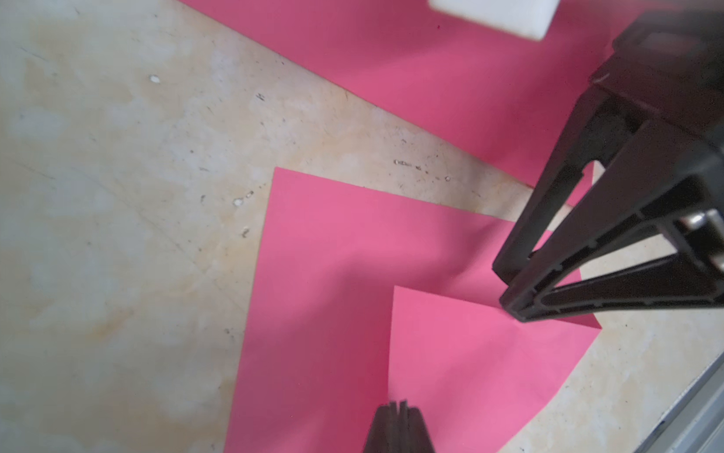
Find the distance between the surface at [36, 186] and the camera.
5 inches
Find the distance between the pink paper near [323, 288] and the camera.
6 inches
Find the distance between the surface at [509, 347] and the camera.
5 inches
